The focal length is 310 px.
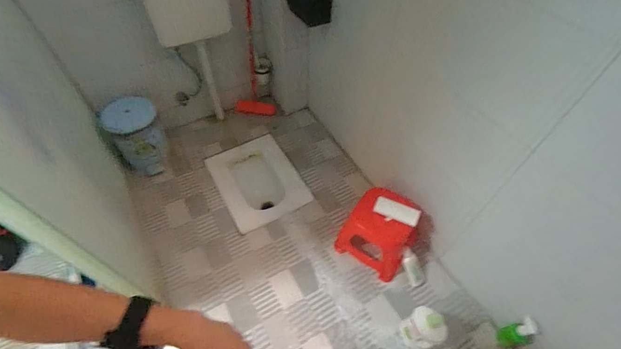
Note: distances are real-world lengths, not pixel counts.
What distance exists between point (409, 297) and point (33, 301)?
130.2 centimetres

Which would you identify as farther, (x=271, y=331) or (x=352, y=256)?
(x=352, y=256)

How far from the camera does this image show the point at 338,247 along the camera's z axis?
142.1 centimetres

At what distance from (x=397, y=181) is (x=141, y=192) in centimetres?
132.7

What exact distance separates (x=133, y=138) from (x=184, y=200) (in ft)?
1.311

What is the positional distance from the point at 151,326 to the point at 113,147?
1524 mm

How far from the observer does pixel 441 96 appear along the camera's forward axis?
1.272 meters

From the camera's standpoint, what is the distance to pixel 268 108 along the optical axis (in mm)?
2040

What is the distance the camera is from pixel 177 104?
1867 mm

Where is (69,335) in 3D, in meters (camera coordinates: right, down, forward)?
(-0.256, 0.171, 0.329)

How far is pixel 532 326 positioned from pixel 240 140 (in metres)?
1.720

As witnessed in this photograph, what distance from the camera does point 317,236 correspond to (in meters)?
1.482

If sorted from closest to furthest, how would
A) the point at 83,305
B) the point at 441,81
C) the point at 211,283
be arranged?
the point at 83,305 < the point at 441,81 < the point at 211,283

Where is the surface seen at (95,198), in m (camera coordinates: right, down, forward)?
(-0.864, 0.097, 1.250)

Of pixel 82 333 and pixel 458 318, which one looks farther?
pixel 458 318

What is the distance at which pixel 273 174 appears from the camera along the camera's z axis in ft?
5.905

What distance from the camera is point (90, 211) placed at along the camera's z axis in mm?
1199

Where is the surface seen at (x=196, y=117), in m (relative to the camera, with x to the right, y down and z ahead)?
(-0.722, -0.362, 1.976)

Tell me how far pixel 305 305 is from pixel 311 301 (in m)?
0.031

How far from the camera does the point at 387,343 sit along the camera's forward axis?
1217 mm

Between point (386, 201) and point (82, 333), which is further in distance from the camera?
point (386, 201)

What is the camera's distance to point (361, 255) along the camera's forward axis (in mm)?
1394

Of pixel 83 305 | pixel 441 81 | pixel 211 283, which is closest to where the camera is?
pixel 83 305
